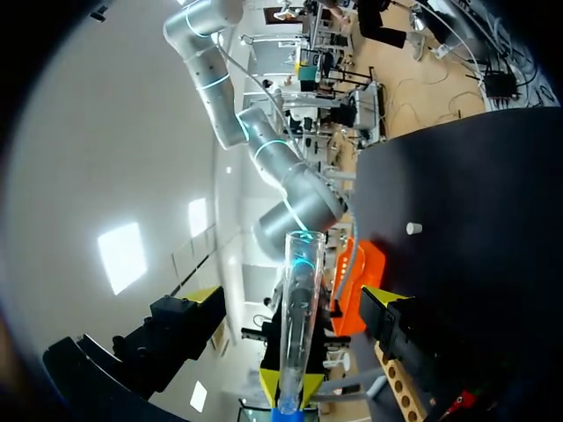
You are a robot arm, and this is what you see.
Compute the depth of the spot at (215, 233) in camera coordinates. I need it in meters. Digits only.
3.839

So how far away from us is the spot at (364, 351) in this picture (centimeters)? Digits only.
43.7

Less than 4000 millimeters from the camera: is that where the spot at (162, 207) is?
yes

